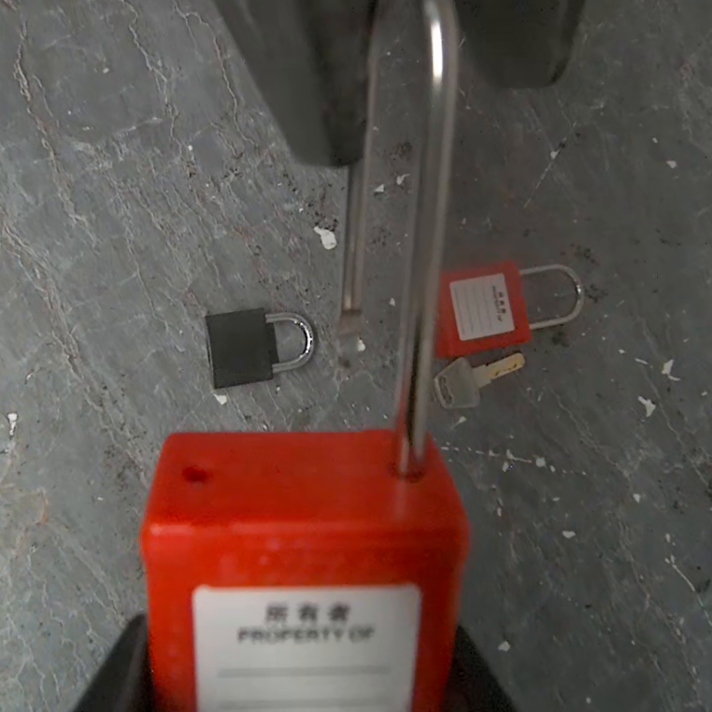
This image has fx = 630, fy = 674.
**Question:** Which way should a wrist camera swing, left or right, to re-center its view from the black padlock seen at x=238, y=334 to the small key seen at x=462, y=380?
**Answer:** right

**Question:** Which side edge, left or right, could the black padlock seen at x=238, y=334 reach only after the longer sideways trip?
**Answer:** right

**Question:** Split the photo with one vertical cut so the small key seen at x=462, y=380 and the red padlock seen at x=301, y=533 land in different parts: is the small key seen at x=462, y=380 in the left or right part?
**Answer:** right

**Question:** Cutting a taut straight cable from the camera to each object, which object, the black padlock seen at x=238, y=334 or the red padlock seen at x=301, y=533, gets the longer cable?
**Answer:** the black padlock

